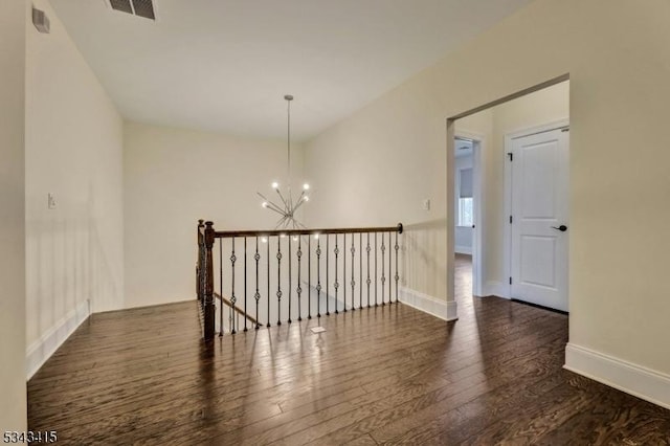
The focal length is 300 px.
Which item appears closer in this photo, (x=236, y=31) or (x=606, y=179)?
(x=606, y=179)

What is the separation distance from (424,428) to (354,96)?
12.8 ft

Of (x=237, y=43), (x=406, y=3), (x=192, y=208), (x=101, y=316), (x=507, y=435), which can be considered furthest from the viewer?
(x=192, y=208)

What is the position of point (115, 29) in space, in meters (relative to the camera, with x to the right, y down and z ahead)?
(-1.99, -1.75, 2.73)

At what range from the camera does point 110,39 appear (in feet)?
9.43

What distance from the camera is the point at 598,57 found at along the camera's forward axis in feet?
6.80

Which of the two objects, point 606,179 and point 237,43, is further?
point 237,43

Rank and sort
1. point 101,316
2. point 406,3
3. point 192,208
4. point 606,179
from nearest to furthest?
point 606,179
point 406,3
point 101,316
point 192,208

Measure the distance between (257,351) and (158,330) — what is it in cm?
128

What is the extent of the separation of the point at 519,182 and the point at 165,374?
14.5 feet

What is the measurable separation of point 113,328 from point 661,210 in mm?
4644

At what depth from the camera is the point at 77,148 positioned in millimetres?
3123

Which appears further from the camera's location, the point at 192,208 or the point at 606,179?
the point at 192,208

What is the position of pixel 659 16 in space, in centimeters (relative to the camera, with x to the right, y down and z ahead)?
(194, -124, 181)

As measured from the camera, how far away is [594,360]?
2.10 m

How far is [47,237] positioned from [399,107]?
12.8 ft

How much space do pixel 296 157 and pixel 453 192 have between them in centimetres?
424

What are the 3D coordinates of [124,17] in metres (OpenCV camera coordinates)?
(-1.80, -1.76, 2.57)

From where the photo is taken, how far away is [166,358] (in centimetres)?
246

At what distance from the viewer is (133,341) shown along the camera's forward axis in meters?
2.81

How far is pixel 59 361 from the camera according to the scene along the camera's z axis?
2379 millimetres

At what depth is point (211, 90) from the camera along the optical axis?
398 cm

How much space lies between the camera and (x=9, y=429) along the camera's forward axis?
3.84 feet
